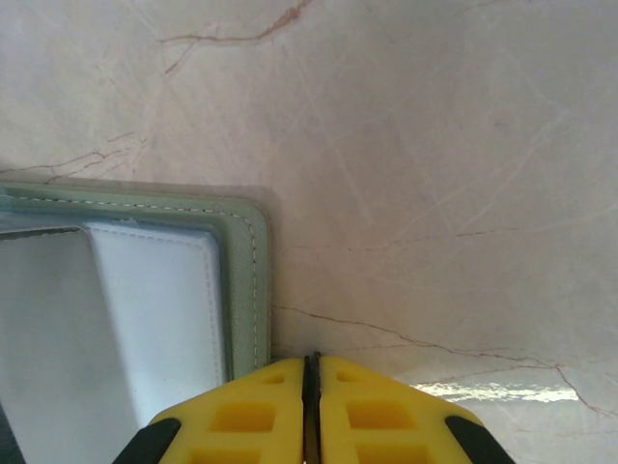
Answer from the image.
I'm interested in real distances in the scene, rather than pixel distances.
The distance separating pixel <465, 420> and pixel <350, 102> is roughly 6 cm.
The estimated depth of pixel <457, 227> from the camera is 7 cm.
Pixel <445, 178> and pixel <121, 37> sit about 6 cm from each other.
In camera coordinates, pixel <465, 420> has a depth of 6 cm.
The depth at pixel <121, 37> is 7 cm.
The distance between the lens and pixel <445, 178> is 7 cm.
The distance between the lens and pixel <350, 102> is 7 cm.
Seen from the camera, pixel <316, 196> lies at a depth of 7 cm.
